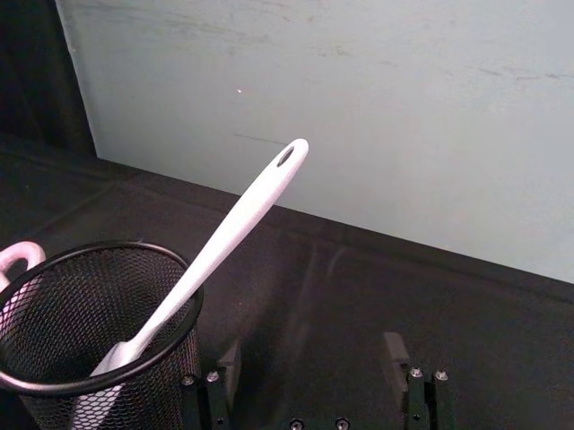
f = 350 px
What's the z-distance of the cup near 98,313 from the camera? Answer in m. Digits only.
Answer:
0.200
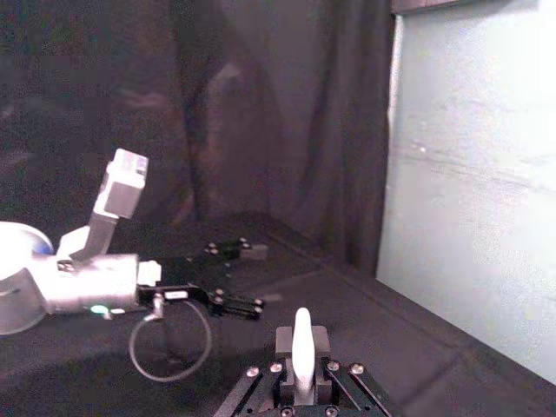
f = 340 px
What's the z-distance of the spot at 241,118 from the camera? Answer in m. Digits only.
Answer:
0.809
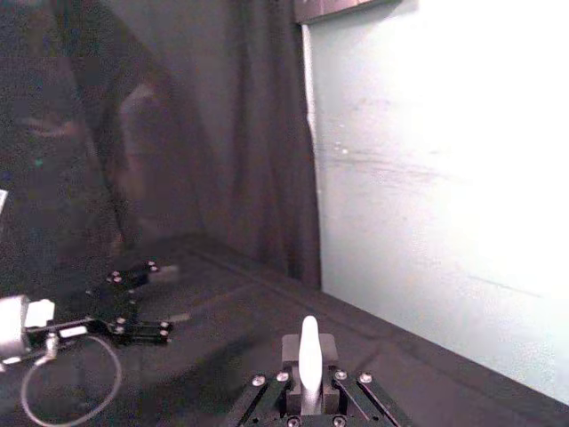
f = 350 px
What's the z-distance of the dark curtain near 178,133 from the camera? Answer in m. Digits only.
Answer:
0.812
